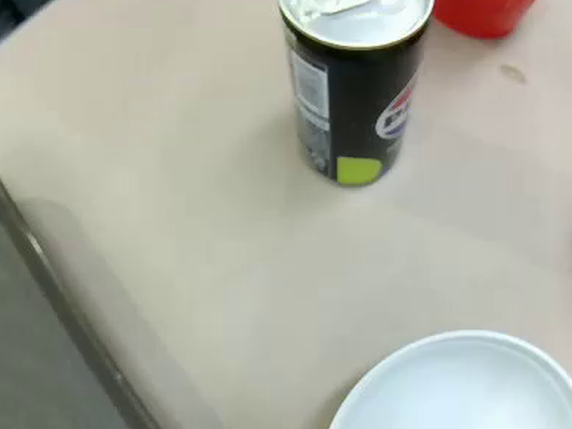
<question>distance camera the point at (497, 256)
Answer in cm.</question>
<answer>approximately 26.1 centimetres</answer>
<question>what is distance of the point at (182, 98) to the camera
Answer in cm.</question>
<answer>approximately 27.3 centimetres</answer>
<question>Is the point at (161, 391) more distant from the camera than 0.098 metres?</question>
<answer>yes</answer>
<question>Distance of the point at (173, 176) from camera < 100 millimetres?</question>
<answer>no</answer>
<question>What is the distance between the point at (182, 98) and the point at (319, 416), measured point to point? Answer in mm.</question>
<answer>approximately 172 millimetres</answer>
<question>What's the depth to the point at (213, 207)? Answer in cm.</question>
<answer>approximately 25.6 centimetres</answer>
